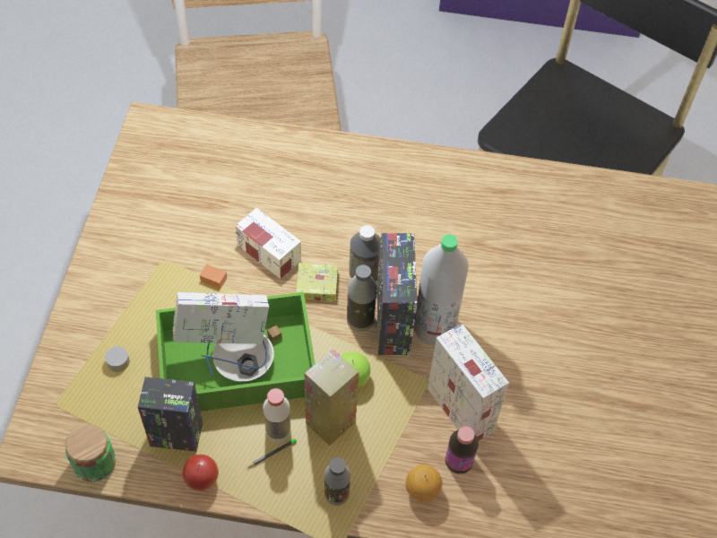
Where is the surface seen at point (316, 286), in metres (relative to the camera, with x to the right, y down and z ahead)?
(-0.088, 0.037, 2.227)

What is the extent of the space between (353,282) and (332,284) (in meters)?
0.15

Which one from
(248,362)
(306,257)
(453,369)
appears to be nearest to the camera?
(453,369)

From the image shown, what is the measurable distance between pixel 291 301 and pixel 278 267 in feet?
0.33

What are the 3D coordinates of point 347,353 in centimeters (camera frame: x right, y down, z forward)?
(-2.2, 16.8, 210.1)

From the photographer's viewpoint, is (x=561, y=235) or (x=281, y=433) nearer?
(x=281, y=433)

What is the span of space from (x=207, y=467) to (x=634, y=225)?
1.10 metres

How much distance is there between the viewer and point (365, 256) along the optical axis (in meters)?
2.18

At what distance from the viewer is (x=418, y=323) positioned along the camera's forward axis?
2.16 m

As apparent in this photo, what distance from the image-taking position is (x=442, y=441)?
2068 mm

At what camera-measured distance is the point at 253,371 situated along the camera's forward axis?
6.914 feet

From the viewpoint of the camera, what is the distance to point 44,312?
3047 millimetres

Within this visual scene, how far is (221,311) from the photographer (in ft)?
6.72

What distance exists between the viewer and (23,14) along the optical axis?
12.217 ft

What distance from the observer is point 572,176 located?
245.1cm

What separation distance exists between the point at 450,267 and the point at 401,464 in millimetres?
393

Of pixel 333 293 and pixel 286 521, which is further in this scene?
pixel 333 293
